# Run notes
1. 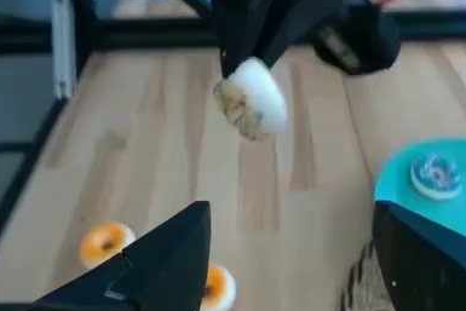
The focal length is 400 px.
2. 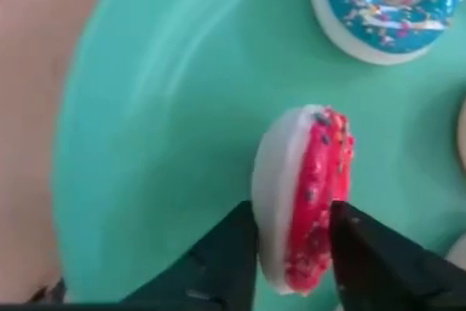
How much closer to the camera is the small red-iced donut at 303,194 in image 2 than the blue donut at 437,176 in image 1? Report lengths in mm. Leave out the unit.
295
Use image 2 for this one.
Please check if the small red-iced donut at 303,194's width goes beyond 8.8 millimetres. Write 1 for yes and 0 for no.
1
